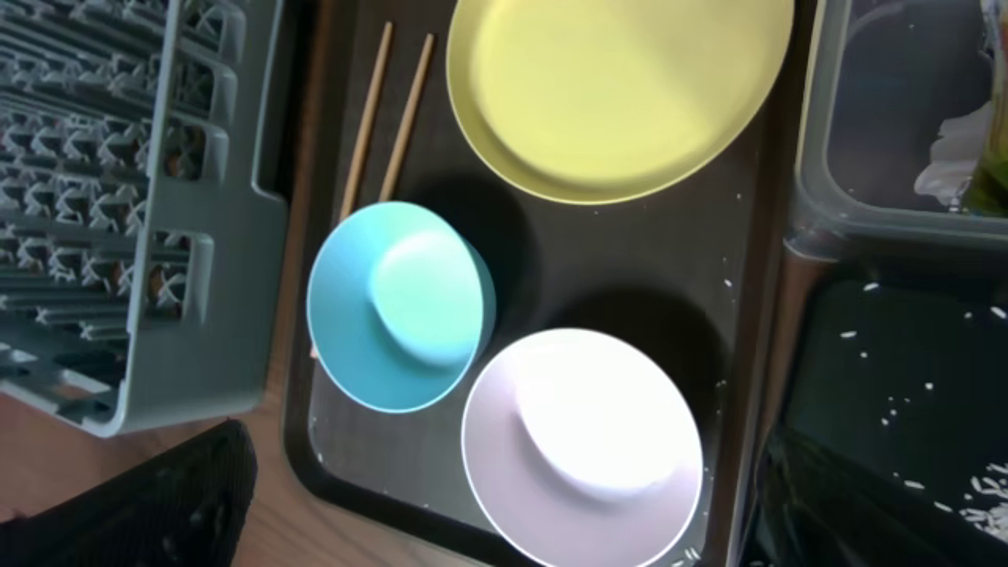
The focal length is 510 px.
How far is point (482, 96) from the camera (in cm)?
31.4
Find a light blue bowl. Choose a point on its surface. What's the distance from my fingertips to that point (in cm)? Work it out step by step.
Where the fingertips would meet: at (498, 468), depth ~ 9.5 cm
Light blue bowl: at (400, 285), depth ~ 34.0 cm
Ahead = object depth - fingertip depth = 34.0 - 9.5 = 24.5 cm
Right of the fingertips ~ -6.5 cm
Down from the fingertips ~ -3.2 cm
Distance = sqrt(ahead**2 + right**2 + down**2) = sqrt(24.5**2 + (-6.5)**2 + (-3.2)**2) = 25.5 cm
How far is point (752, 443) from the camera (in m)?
0.253
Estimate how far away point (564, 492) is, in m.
0.289
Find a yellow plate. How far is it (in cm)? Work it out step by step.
Pixel: (607, 88)
Edge pixels: (452, 102), (761, 102)
Size in pixels = 761 - 452 = 309 px
Actual size ~ 16.9 cm
Depth = focal length * actual size / size in pixels = 510 * 16.9 / 309 = 27.9 cm
